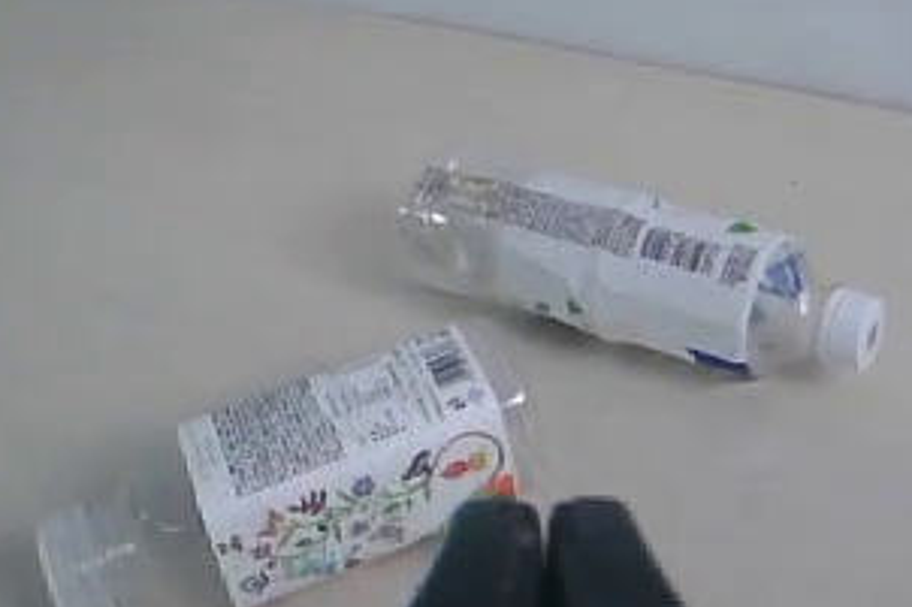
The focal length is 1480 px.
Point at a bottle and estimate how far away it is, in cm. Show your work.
Location: (315, 478)
Opposite edges: (47, 582), (525, 394)
Size in the image = sqrt((525 - 47)^2 + (582 - 394)^2) = 514 px
True size ≈ 18.0 cm
Distance from the camera = focal length * true size / size in the image = 1480 * 18.0 / 514 = 51.8 cm
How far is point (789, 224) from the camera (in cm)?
69.2
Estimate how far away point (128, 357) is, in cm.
68.1
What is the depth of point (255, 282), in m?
0.714
